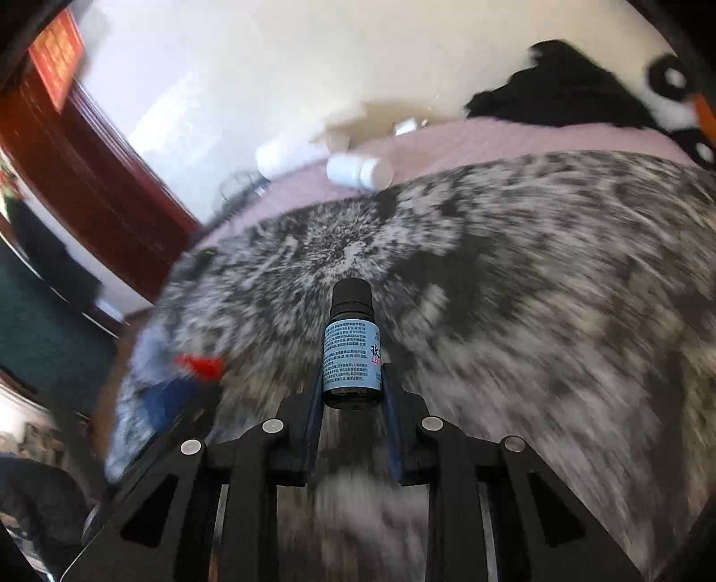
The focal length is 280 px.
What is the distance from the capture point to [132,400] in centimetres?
28.7

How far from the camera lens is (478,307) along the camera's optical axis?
0.165 meters

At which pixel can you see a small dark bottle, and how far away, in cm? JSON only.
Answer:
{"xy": [350, 353], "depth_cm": 11.1}

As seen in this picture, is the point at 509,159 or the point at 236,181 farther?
the point at 236,181

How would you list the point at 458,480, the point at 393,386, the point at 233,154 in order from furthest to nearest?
the point at 233,154 > the point at 393,386 > the point at 458,480

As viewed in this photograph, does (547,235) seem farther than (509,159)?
No

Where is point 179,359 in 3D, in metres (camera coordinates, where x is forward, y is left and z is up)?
(0.278, 0.206, -0.066)

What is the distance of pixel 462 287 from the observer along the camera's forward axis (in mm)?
178

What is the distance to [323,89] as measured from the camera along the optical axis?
1.299ft

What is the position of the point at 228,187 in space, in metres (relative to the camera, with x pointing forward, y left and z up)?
(0.625, 0.323, 0.304)

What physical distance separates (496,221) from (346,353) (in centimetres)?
16.8

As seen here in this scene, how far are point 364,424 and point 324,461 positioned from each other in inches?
1.39

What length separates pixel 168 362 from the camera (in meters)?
0.279

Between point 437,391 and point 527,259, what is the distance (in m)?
0.111

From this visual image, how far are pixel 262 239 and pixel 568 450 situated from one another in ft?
1.187

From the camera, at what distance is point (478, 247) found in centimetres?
18.9

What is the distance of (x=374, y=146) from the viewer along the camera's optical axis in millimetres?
357

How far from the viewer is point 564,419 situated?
105 mm
